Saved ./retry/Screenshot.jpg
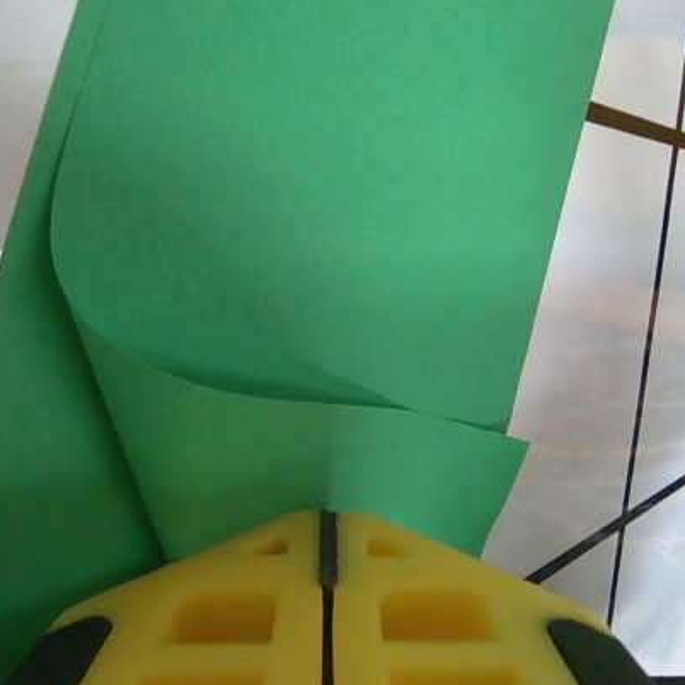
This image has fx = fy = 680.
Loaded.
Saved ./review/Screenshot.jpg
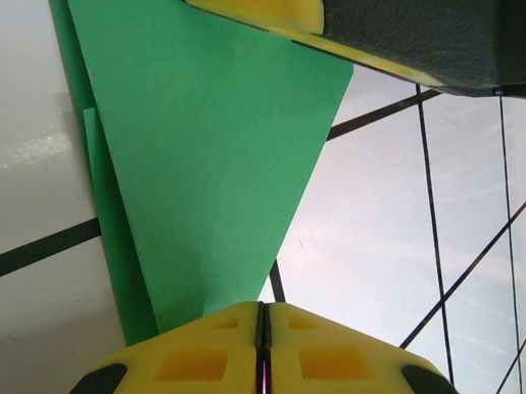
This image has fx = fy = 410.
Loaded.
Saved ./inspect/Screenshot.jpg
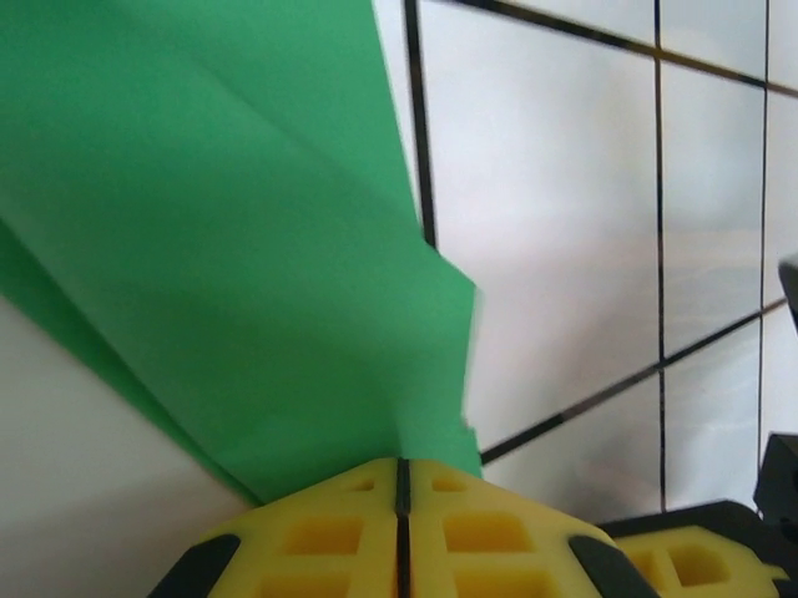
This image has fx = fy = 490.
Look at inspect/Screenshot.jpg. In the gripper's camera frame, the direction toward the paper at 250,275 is up.
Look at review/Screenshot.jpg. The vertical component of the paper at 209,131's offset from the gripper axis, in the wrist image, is four centimetres up.
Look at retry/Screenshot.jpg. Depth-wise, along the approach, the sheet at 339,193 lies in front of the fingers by two centimetres.
